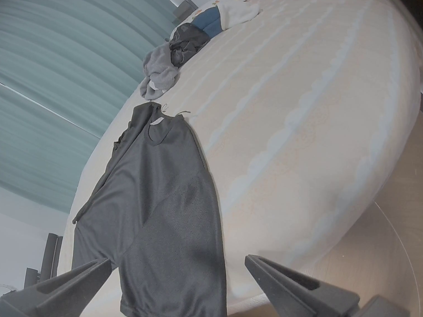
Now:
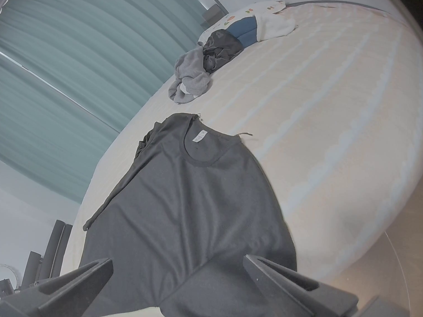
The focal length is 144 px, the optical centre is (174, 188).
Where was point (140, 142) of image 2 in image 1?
[115, 143]
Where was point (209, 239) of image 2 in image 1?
[173, 225]
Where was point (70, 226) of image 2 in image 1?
[61, 238]
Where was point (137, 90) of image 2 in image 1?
[115, 93]
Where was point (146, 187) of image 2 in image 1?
[121, 185]
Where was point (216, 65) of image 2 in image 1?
[184, 59]
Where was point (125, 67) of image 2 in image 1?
[100, 72]
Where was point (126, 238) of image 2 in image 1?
[105, 237]
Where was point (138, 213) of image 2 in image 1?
[114, 211]
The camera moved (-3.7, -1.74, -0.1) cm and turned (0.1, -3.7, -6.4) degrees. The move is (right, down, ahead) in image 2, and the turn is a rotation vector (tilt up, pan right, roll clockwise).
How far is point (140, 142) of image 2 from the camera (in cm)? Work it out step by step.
Match in image 1: (115, 143)
Lens distortion: small
Without the rotation = (115, 143) rotated by (-0.1, 3.7, 6.4) degrees = (131, 139)
Shift in x = 131 - 140 = -9 px, too small to triangulate
Estimated depth ≈ 47.3 cm
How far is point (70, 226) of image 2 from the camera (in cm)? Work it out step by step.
Match in image 1: (61, 238)
Lens distortion: too large to triangulate
Estimated depth ≈ 204.7 cm
